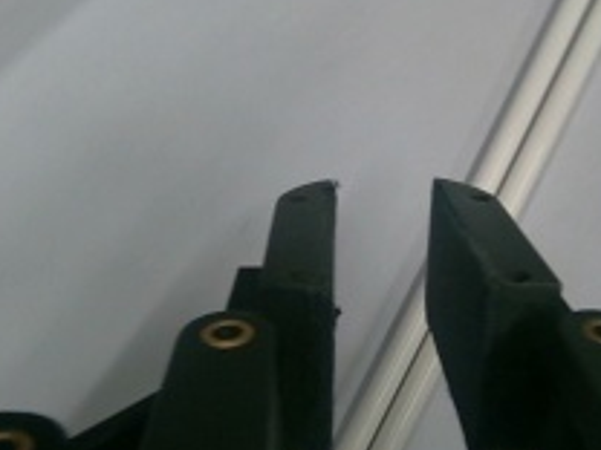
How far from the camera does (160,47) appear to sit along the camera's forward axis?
0.166 meters

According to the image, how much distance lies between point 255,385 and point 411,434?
0.255 feet

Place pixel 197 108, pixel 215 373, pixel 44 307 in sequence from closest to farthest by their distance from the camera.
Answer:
pixel 215 373, pixel 44 307, pixel 197 108

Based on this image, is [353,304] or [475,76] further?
[475,76]

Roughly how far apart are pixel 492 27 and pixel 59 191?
12.5 centimetres

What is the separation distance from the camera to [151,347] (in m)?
0.135

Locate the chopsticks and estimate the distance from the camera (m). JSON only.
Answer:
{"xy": [564, 33], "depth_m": 0.176}

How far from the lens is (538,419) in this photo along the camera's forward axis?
0.231 ft

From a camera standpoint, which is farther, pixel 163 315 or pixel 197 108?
pixel 197 108

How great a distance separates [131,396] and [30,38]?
97mm

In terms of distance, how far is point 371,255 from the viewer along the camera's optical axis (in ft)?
0.479

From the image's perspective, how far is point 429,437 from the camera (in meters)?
0.130

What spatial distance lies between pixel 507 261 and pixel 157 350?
0.276 ft

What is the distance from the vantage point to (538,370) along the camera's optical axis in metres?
0.070

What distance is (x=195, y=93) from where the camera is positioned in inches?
6.33

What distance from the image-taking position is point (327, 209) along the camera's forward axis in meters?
0.094

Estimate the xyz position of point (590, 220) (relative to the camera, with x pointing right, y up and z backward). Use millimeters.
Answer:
(72, 1, -152)

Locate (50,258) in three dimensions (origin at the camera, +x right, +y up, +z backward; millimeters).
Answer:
(-55, -7, -142)
